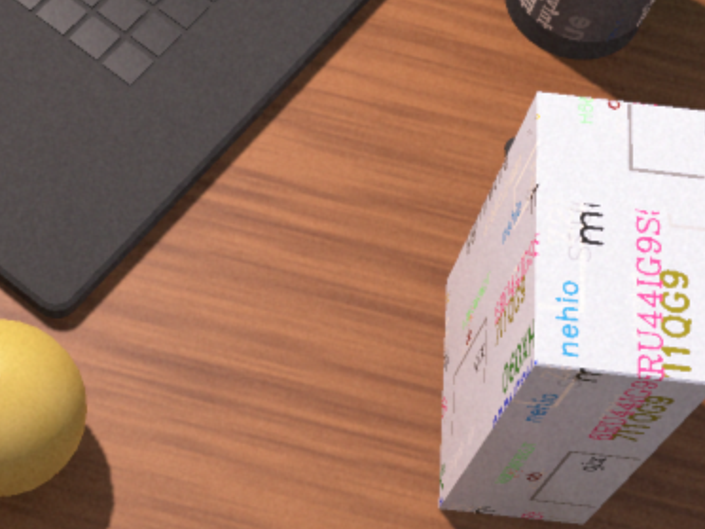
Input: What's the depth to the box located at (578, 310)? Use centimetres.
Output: 53.9 centimeters
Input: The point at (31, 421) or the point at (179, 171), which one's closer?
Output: the point at (31, 421)
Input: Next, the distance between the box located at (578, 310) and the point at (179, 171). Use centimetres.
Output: 22.3 centimeters
